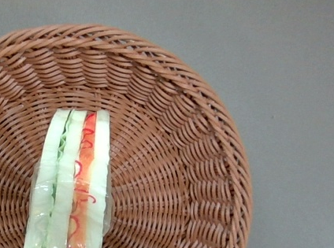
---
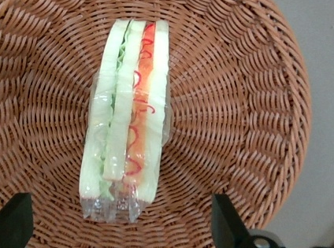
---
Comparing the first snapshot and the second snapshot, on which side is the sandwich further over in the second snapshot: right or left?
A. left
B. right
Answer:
B. right
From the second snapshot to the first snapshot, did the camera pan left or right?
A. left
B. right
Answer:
B. right
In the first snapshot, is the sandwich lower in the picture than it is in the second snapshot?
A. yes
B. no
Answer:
A. yes
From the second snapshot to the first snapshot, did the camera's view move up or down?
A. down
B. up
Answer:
B. up
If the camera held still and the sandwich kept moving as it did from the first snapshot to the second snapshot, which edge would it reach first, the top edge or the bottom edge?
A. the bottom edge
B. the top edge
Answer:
B. the top edge
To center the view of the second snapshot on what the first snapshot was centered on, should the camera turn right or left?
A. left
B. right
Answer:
B. right
